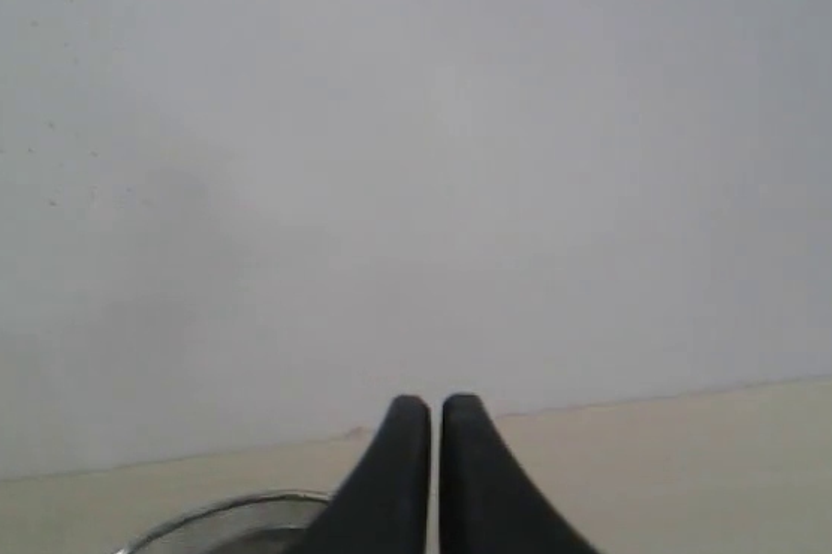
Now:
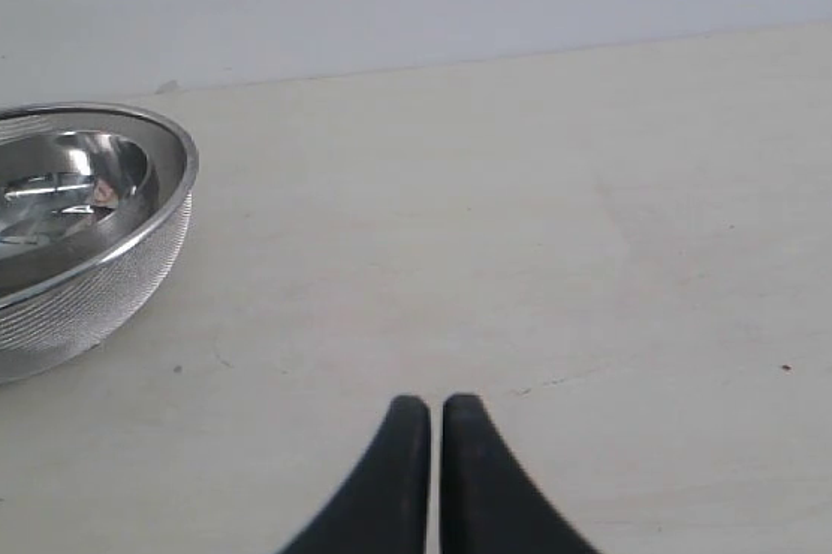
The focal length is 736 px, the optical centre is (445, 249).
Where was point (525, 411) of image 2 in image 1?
out of view
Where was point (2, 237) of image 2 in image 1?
out of view
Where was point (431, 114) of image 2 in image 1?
[595, 485]
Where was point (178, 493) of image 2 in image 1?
out of view
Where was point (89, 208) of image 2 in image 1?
out of view
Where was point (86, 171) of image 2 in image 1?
out of view
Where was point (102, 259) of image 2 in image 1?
out of view
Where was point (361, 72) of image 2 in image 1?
[521, 427]
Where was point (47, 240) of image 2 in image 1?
out of view
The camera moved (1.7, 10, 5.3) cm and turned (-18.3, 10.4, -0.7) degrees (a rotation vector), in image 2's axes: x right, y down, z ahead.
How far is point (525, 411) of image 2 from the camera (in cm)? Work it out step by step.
Same point in image 1: out of view, so can't triangulate
Estimated depth ≈ 33.4 cm
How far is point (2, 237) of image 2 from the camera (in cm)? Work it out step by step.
Same point in image 1: out of view, so can't triangulate
Estimated depth ≈ 43.2 cm
